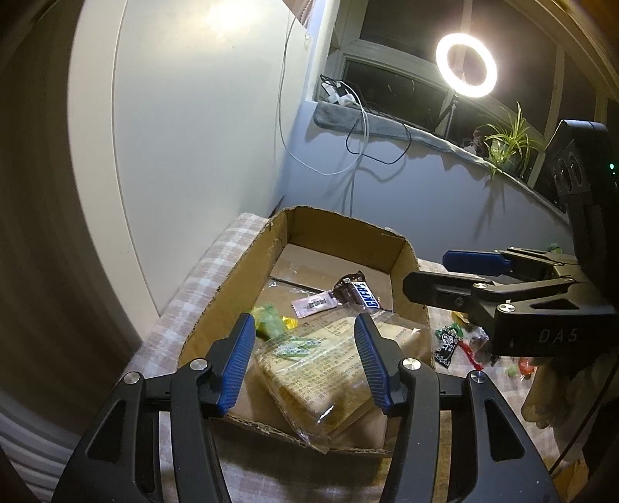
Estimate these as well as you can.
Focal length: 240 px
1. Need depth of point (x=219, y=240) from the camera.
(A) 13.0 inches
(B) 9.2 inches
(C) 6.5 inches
A
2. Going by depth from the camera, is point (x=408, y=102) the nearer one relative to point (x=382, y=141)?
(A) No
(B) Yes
A
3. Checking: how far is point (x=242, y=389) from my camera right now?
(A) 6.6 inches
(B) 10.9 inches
A
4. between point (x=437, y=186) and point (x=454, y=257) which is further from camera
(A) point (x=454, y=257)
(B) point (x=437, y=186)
B
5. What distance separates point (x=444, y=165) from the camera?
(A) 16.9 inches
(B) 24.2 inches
B
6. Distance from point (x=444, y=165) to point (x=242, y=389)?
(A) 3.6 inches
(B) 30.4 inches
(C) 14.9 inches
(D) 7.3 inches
B
